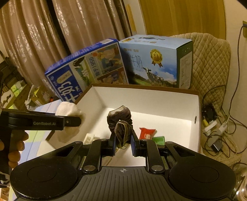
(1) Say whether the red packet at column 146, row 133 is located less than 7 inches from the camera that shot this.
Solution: No.
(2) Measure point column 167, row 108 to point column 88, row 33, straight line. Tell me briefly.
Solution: It comes to 48.9 inches.
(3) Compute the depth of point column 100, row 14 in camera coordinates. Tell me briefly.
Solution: The depth is 37.5 inches.
